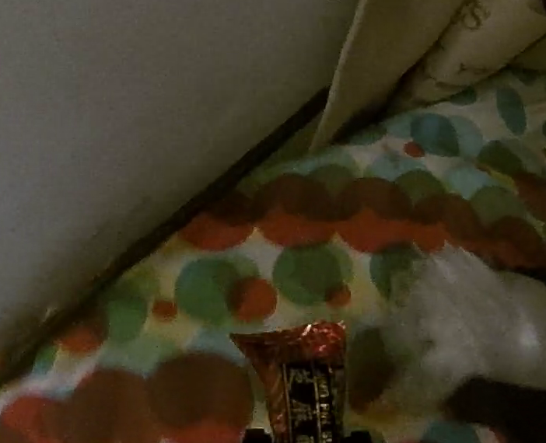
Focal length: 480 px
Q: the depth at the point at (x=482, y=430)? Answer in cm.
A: 14.1
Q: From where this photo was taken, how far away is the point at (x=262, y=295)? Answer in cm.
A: 15.7
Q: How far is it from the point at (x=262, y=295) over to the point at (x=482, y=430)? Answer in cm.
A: 9.0
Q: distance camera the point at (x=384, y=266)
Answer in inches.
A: 6.5
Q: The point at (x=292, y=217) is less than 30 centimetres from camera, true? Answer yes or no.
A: yes
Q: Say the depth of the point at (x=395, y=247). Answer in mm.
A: 170
